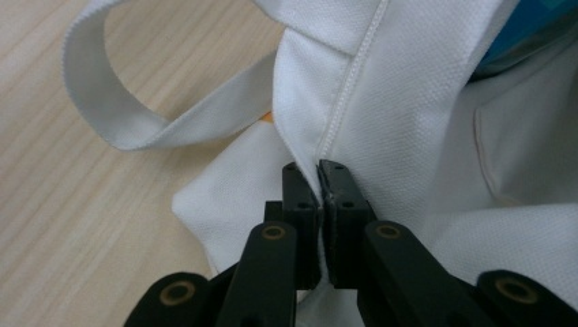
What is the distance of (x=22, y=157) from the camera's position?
0.441ft

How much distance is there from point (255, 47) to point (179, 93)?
1.90 inches

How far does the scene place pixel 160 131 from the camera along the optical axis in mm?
143

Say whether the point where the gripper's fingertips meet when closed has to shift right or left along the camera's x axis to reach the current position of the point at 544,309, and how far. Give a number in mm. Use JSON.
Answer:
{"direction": "right", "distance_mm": 34}

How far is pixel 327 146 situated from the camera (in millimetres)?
117

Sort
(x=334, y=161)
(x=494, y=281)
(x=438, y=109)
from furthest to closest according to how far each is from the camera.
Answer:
(x=334, y=161)
(x=438, y=109)
(x=494, y=281)

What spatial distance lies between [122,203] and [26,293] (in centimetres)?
5.1

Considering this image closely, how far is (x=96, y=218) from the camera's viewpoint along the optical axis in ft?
0.44

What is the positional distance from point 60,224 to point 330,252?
0.407 ft

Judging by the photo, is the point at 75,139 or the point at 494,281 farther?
the point at 75,139

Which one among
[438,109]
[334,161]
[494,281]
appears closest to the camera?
[494,281]

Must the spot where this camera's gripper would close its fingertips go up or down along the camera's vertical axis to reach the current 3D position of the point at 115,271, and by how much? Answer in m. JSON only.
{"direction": "down", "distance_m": 0.041}

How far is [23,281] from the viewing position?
0.13 m

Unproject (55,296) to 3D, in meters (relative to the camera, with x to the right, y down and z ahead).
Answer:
(-0.101, 0.057, 0.127)

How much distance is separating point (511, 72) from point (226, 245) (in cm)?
20.7

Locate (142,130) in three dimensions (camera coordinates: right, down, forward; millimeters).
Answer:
(-69, -16, 140)

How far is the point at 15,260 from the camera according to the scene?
0.13 metres

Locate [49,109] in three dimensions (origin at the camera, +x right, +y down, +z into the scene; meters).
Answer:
(-0.114, -0.026, 0.140)

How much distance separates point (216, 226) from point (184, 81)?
77 mm

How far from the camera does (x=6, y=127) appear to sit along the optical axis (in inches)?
5.34

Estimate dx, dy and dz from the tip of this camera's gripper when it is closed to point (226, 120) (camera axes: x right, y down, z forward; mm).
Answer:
(-40, -28, 29)

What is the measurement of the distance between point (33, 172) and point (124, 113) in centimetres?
4.9

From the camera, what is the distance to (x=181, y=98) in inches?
5.91

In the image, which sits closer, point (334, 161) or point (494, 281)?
point (494, 281)

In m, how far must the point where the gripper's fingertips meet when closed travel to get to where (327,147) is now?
0.01

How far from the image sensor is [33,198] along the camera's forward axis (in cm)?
13.2

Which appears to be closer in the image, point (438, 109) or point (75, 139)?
point (438, 109)
